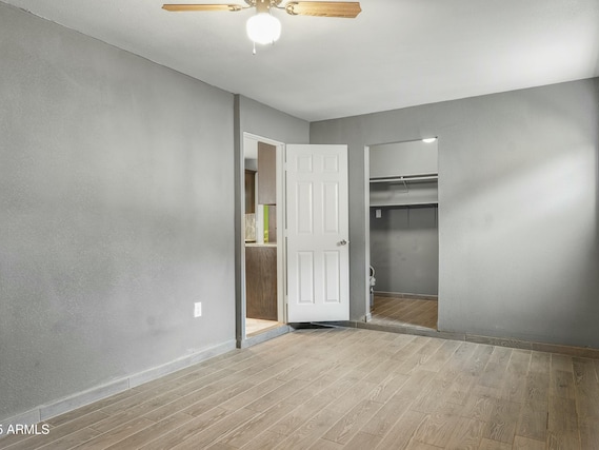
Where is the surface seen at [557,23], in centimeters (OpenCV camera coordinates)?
(170, -133, 271)

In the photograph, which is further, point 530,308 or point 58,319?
point 530,308

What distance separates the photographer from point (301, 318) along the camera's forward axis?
4755 millimetres

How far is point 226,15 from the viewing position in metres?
2.64

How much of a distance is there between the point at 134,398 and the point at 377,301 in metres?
4.07

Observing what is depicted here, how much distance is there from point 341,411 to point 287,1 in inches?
96.7

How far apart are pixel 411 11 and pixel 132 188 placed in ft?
7.52

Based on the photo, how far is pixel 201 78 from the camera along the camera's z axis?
3.73 m

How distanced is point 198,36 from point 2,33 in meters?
1.13

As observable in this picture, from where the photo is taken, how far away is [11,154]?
8.16 feet

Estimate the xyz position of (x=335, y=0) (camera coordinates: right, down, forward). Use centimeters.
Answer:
(22, -136, 253)

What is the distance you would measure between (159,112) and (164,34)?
0.68 m

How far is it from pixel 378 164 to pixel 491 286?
2794 mm

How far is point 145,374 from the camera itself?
10.5 feet

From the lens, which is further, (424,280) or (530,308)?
(424,280)

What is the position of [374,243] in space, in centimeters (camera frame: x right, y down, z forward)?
(123, 31, 685)

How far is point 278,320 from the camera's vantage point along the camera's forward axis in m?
4.89

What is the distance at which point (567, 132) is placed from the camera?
378 cm

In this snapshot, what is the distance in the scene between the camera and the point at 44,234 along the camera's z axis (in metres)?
2.63

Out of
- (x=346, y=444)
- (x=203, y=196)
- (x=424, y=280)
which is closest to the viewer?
(x=346, y=444)

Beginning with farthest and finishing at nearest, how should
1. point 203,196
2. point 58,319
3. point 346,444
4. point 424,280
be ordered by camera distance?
point 424,280
point 203,196
point 58,319
point 346,444

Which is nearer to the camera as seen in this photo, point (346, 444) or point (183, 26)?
point (346, 444)

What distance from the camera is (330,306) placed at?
15.7 feet
